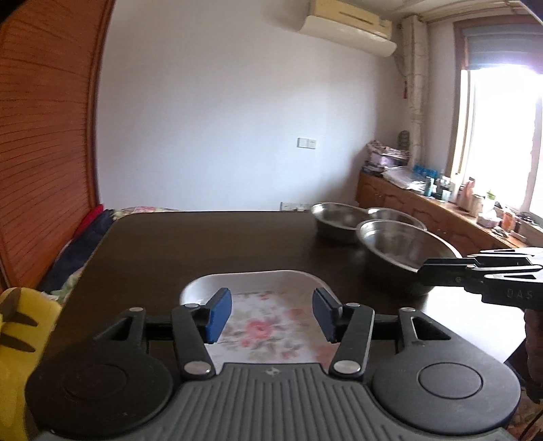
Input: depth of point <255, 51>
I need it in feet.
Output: ~5.5 feet.
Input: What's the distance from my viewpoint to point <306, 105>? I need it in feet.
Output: ~6.4 feet.
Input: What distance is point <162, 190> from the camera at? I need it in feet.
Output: ~6.6 feet.
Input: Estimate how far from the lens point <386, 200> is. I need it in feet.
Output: ~6.3 feet.
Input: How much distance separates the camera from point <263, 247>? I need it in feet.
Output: ~1.3 feet.
